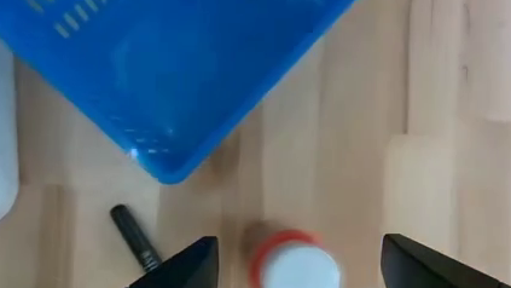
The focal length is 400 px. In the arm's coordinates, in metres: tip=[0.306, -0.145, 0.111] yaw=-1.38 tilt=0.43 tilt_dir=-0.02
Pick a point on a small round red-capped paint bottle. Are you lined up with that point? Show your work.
Small round red-capped paint bottle: at (294, 276)
Where the gripper would land: (297, 249)
Gap right in the picture ≈ -0.002 m
Gap up in the picture ≈ -0.009 m
Picture right, in the arm's axes = (cos(yaw), sin(yaw)) = (cos(-1.38), sin(-1.38)) = (0.190, -0.982)
Picture up, in the arm's axes = (-sin(yaw), cos(yaw)) = (0.982, 0.190)
Move = gap right × picture right + gap up × picture up = -0.002 × (0.190, -0.982) + (-0.009) × (0.982, 0.190) = (-0.009, 0.000) m
Target = tip + move = (0.306, -0.145) + (-0.009, 0.000) = (0.297, -0.145) m
Length of the move = √((-0.009)² + 0.000²) = 0.009 m
Lined up (within 0.02 m)? 0.009 < 0.02, so yes
